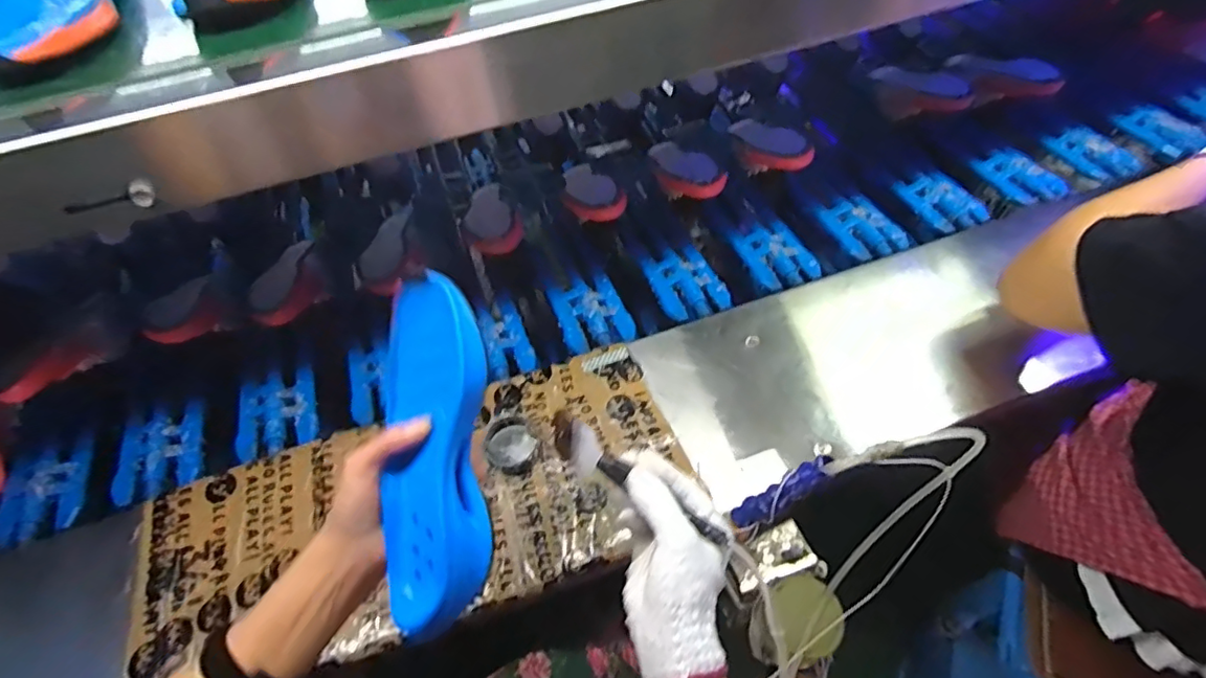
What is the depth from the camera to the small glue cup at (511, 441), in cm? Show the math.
Edge pixels: (511, 416), (511, 474)
True size across the line of sight ≈ 6.4 cm
Size in pixels = 474 - 416 = 58 px
Focal length ≈ 590 px
Depth = focal length * true size / size in pixels = 590 * 6.4 / 58 = 65.1 cm
